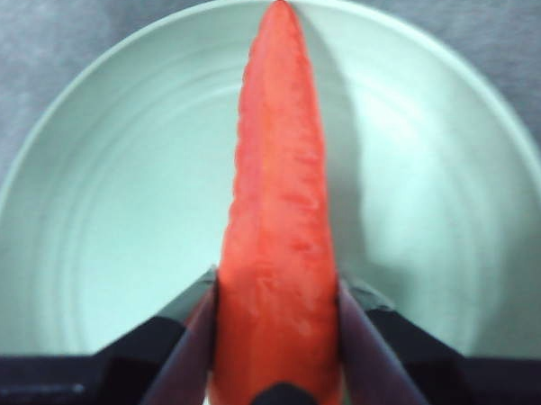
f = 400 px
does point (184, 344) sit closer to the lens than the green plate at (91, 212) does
yes
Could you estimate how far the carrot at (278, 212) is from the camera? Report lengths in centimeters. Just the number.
11.5
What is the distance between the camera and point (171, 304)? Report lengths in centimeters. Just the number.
10.4
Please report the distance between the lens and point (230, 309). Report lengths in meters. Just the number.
0.111
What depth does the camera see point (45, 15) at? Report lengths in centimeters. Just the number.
22.6
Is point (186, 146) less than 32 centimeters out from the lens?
yes
